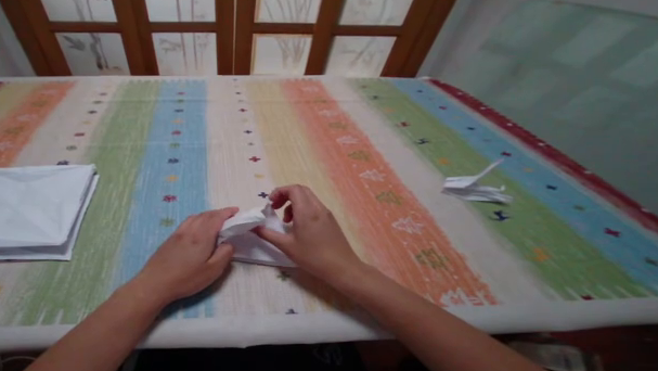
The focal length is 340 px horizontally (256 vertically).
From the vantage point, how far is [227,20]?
6.520 feet

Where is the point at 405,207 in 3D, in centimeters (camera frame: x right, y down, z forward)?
(11.1, 4.6, 57.8)

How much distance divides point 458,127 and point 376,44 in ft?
6.03

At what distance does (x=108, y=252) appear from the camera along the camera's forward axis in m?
0.38

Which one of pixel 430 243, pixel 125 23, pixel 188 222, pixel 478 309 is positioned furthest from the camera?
pixel 125 23

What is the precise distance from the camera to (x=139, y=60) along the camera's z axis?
1.95 m

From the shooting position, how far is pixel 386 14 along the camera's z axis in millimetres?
2182

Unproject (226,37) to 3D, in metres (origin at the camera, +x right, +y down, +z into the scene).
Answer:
(-0.634, -1.243, 2.060)

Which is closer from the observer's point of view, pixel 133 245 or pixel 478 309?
pixel 133 245

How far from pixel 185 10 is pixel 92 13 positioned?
1.774 ft

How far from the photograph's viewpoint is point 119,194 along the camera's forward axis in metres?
0.46

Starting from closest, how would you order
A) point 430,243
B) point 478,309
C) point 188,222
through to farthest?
point 188,222 < point 478,309 < point 430,243

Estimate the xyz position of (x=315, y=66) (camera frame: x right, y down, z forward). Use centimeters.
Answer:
(-10.8, -106.7, 238.0)

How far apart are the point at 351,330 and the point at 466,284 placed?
16.9cm

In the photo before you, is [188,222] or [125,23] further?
[125,23]

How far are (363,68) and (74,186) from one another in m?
2.32

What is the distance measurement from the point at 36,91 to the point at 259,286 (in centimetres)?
85.3

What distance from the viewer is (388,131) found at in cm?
77.8

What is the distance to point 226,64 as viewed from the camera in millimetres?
2233

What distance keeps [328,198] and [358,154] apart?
0.18 meters

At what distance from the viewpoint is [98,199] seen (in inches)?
17.42

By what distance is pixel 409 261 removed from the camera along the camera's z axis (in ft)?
1.58
